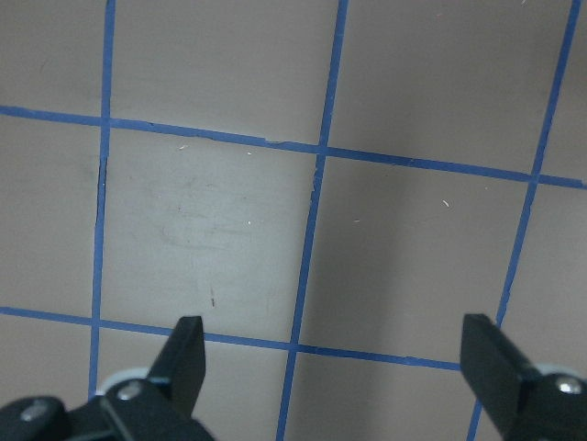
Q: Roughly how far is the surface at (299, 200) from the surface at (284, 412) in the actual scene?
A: 270 millimeters.
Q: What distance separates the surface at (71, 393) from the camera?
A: 534 millimeters.
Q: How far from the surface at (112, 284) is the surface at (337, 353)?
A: 280 millimeters.
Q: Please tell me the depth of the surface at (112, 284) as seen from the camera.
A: 505 millimeters.
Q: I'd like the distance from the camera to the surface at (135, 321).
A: 514 millimeters.
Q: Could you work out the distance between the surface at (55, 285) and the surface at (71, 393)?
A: 143 millimeters.
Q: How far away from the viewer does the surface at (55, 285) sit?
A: 505 millimeters.
